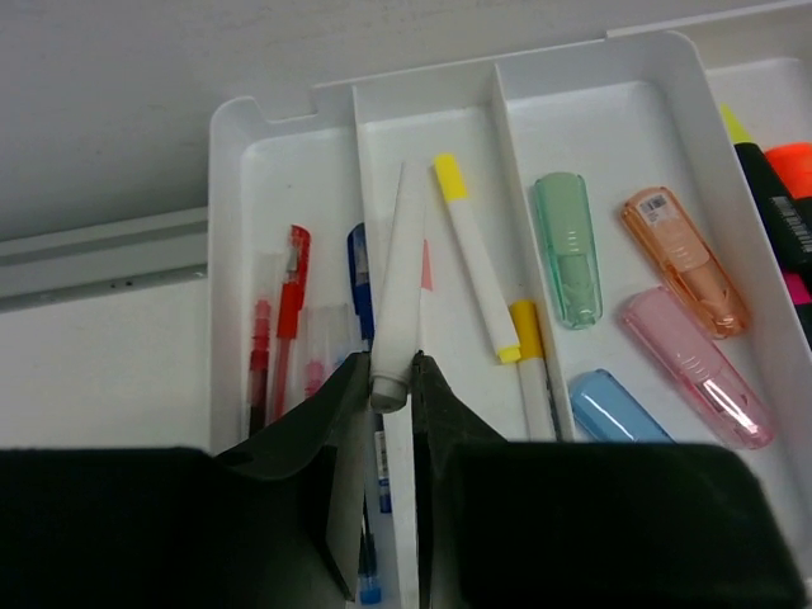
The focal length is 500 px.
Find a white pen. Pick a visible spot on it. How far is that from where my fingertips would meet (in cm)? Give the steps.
Where the fingertips would meet: pixel (388, 367), depth ≈ 14.9 cm
White pen: pixel (401, 279), depth ≈ 16.2 cm
Ahead = object depth - fingertip depth = 16.2 - 14.9 = 1.3 cm
Right of the fingertips ≈ 0.4 cm
Down from the fingertips ≈ -2.7 cm
Distance = √(ahead² + right² + down²) = √(1.3² + 0.4² + (-2.7)²) = 3.0 cm
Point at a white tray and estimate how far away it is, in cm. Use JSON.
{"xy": [229, 165], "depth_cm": 28.2}
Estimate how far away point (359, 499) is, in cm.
12.3
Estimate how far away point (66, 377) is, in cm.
27.3
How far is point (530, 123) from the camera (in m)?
0.286
